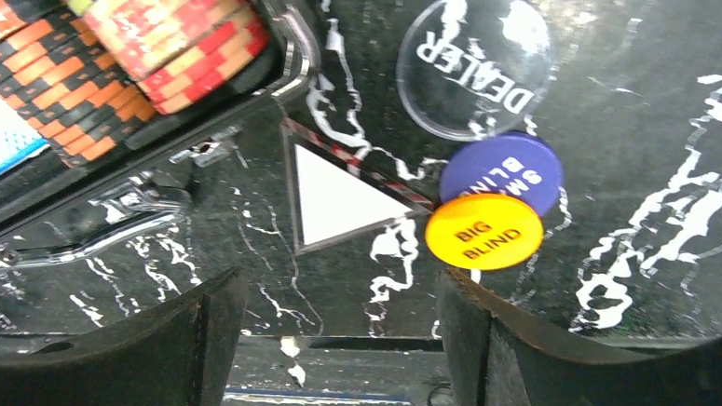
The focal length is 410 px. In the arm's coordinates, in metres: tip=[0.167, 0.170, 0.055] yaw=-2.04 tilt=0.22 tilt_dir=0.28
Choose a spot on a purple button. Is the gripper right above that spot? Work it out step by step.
Purple button: pixel (501, 168)
Where the gripper would land: (354, 211)
Error right in the image ≈ 0.058 m
Error up in the image ≈ 0.026 m
Image right, in the arm's axes = (cos(yaw), sin(yaw)) = (cos(-2.04), sin(-2.04)) = (-0.452, -0.892)
Image up, in the arm's axes = (-sin(yaw), cos(yaw)) = (0.892, -0.452)
Move = error right × image right + error up × image up = 0.058 × (-0.452, -0.892) + 0.026 × (0.892, -0.452) = (-0.003, -0.063) m
Target = tip + move = (0.167, 0.170) + (-0.003, -0.063) = (0.164, 0.107) m
Distance to move = √((-0.003)² + (-0.063)²) = 0.063 m
Lined up (within 0.02 m)? 0.063 ≥ 0.02, so no
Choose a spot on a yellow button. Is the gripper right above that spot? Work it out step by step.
Yellow button: pixel (483, 232)
Where the gripper would land: (354, 211)
Error right in the image ≈ 0.056 m
Error up in the image ≈ -0.005 m
Image right, in the arm's axes = (cos(yaw), sin(yaw)) = (cos(-2.04), sin(-2.04)) = (-0.452, -0.892)
Image up, in the arm's axes = (-sin(yaw), cos(yaw)) = (0.892, -0.452)
Move = error right × image right + error up × image up = 0.056 × (-0.452, -0.892) + (-0.005) × (0.892, -0.452) = (-0.030, -0.048) m
Target = tip + move = (0.167, 0.170) + (-0.030, -0.048) = (0.137, 0.122) m
Distance to move = √((-0.030)² + (-0.048)²) = 0.057 m
Lined up (within 0.02 m)? 0.057 ≥ 0.02, so no
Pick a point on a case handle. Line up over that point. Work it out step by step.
Case handle: pixel (104, 239)
Where the gripper would land: (354, 211)
Error right in the image ≈ -0.131 m
Error up in the image ≈ -0.029 m
Image right, in the arm's axes = (cos(yaw), sin(yaw)) = (cos(-2.04), sin(-2.04)) = (-0.452, -0.892)
Image up, in the arm's axes = (-sin(yaw), cos(yaw)) = (0.892, -0.452)
Move = error right × image right + error up × image up = -0.131 × (-0.452, -0.892) + (-0.029) × (0.892, -0.452) = (0.033, 0.130) m
Target = tip + move = (0.167, 0.170) + (0.033, 0.130) = (0.200, 0.300) m
Distance to move = √(0.033² + 0.130²) = 0.134 m
Lined up before the move (within 0.02 m)? 0.134 ≥ 0.02, so no
